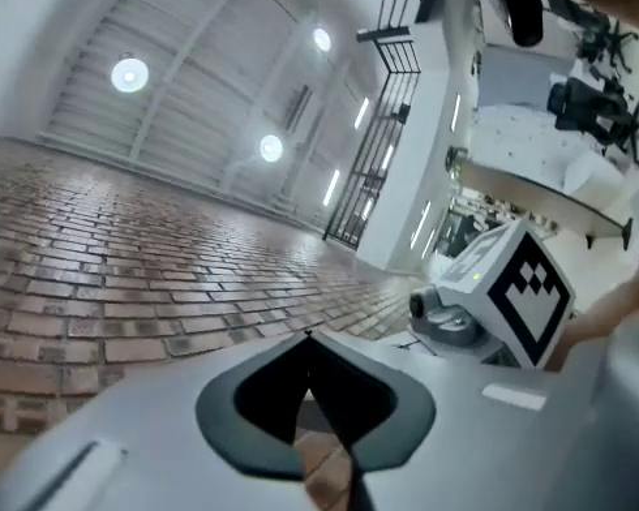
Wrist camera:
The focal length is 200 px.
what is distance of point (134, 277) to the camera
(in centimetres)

42.8 cm or so.

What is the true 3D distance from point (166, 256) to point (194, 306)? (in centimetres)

Best guess: 31.3 cm.

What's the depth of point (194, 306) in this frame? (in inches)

Around 18.7 in.

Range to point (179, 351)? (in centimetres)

Somewhere near 32.4 cm.

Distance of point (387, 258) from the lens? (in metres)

I'd estimate 3.427 m.

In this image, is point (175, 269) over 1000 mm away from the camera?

nope

